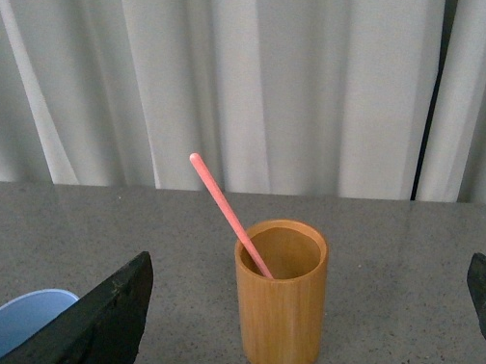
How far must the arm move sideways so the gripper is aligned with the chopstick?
1.8in to the left
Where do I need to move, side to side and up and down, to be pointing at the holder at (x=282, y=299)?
0.0in to the left, 6.5in down
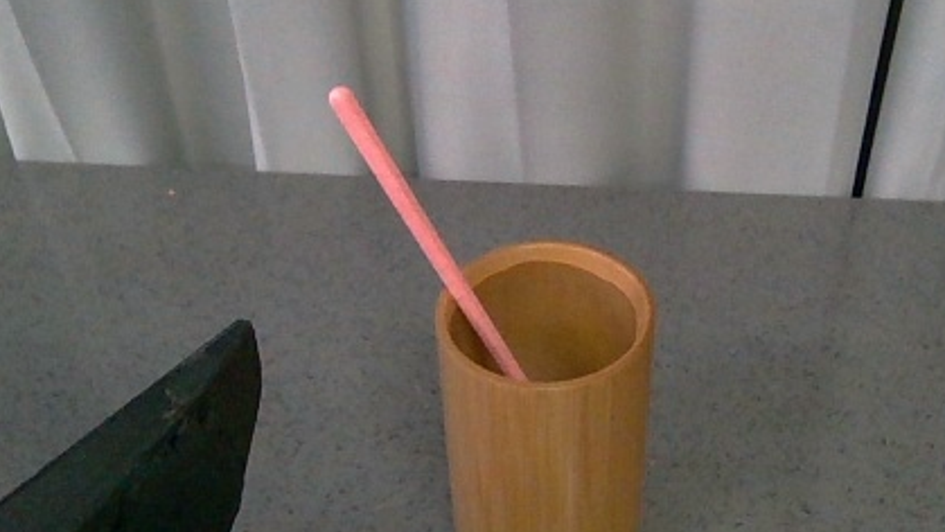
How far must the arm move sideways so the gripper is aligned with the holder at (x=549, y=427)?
0.2in to the left
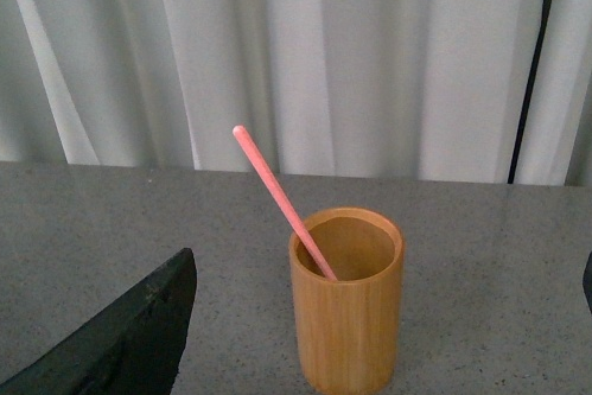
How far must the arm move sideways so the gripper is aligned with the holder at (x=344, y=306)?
0.3in to the left
